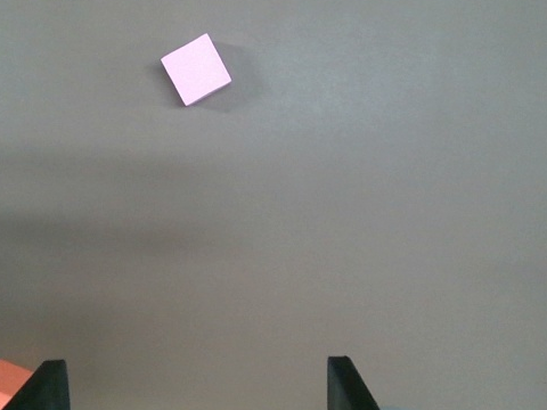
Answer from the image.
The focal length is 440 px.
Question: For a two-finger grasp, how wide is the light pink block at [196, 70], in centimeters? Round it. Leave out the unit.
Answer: 6

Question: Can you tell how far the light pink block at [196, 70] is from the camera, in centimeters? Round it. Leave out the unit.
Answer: 49

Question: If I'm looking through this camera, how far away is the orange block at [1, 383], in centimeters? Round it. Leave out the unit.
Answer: 59

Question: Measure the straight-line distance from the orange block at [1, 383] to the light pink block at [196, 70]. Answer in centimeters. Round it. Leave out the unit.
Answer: 49

